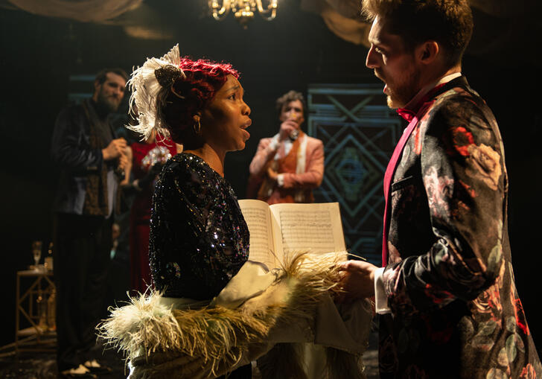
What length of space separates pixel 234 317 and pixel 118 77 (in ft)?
15.0

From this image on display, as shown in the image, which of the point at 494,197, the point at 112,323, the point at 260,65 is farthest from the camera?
the point at 260,65

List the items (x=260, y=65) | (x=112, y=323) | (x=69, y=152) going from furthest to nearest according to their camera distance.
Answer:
(x=260, y=65) → (x=69, y=152) → (x=112, y=323)

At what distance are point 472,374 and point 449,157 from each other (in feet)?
1.63

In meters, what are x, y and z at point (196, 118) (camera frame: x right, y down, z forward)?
(-0.25, -0.24, 1.65)

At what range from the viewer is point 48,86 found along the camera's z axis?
5488 mm

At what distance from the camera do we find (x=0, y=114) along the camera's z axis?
536cm

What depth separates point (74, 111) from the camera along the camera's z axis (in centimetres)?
504

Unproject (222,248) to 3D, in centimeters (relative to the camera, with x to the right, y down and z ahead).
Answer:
(-14, 17, 140)

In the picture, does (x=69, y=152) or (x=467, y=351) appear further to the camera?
(x=69, y=152)

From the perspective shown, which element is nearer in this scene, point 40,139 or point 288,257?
point 288,257

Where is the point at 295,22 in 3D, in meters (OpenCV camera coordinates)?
(0.30, -2.07, 5.99)

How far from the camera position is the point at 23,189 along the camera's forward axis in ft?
17.4

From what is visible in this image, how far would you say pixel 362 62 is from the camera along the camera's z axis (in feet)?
19.8

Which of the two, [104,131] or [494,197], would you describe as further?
[104,131]

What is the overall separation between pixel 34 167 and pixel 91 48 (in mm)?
1544

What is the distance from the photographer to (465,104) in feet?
3.72

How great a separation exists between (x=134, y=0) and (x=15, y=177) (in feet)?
8.23

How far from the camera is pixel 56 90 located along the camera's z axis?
18.0 feet

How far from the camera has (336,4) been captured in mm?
6047

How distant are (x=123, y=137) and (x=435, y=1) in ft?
15.2

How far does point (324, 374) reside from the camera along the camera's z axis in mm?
1566

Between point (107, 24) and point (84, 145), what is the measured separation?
1707mm
